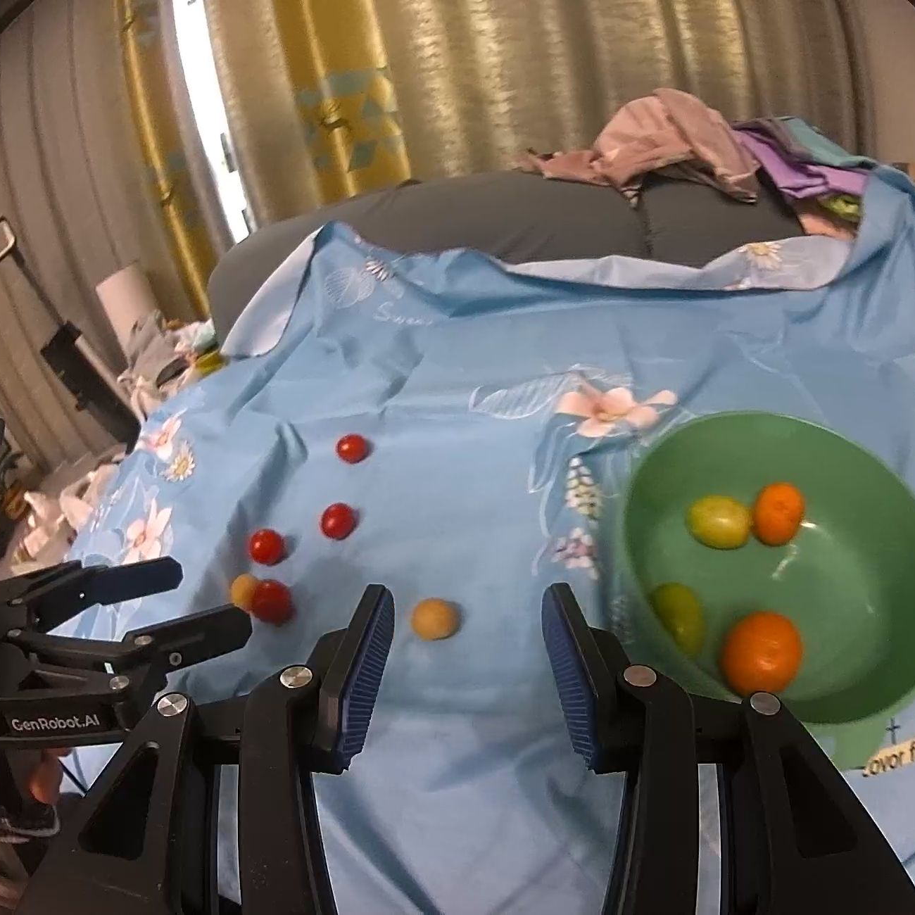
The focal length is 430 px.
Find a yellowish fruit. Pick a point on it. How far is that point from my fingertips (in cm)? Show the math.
Where the fingertips would meet: pixel (474, 602), depth ≈ 12.9 cm
Yellowish fruit: pixel (432, 617), depth ≈ 24.0 cm
Ahead = object depth - fingertip depth = 24.0 - 12.9 = 11.1 cm
Right of the fingertips ≈ -2.3 cm
Down from the fingertips ≈ 4.1 cm
Distance = √(ahead² + right² + down²) = √(11.1² + (-2.3)² + 4.1²) = 12.1 cm
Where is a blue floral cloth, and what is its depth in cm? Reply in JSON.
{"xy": [507, 398], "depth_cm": 37.4}
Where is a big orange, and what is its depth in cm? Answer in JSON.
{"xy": [761, 656], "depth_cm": 16.1}
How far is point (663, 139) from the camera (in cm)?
42.6
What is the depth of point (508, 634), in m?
0.241
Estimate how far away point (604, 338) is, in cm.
46.8
